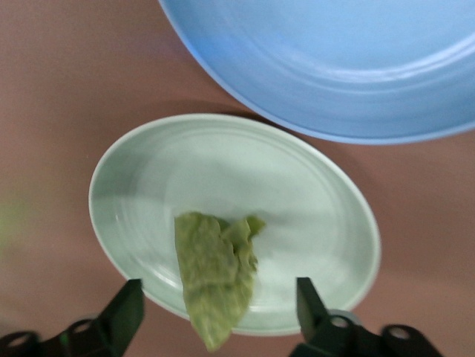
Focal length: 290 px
Question: With 2 inches more along my pointing direction, would I still be short of the pale mint green plate at (231, 167)? Return JSON.
Answer: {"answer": false}

Question: For the gripper to line up with the pale mint green plate at (231, 167), what vertical move in the gripper's frame is needed? Give it in inches. Return JSON. Positive means up.
Answer: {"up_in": 2.5}

Question: How close are the fingertips to the blue plate at (369, 71), distance-wise? Give it in inches. Return JSON.
Answer: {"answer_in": 5.3}

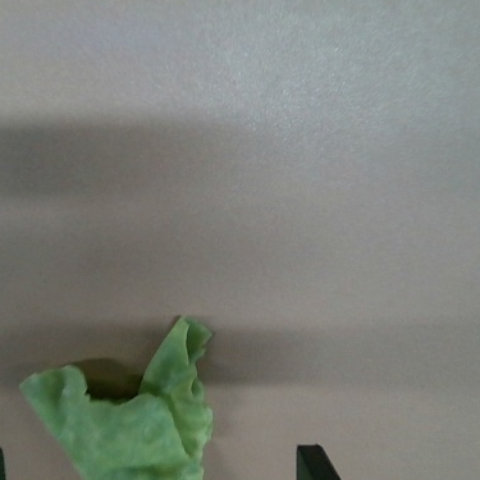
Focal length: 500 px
Question: With 4 inches more along my pointing direction, would I still be short of the dull green wrinkly lettuce at (135, 449)? Return JSON.
Answer: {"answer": false}

